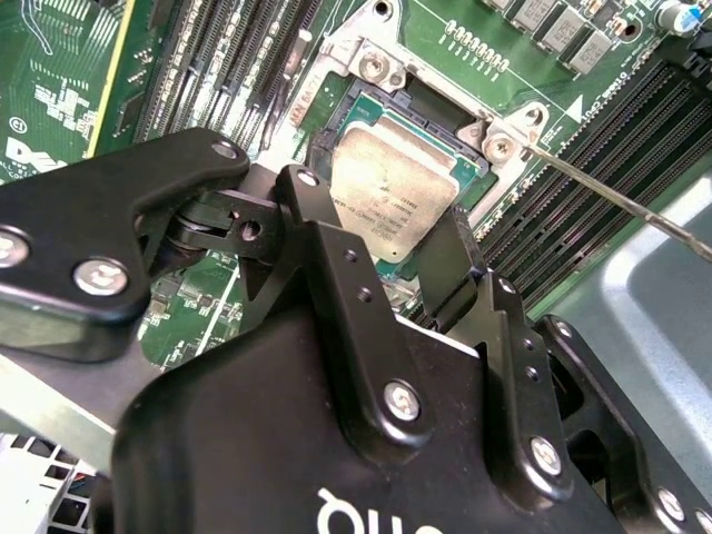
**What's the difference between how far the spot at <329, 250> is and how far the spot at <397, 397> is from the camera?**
22 mm.

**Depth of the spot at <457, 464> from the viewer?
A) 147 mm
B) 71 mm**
B)

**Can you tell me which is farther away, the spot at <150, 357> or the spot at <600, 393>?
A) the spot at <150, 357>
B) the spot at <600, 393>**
A)

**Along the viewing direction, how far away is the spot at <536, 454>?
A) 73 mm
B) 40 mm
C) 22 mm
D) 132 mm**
A)

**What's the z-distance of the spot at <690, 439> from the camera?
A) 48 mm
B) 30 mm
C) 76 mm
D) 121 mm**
D)

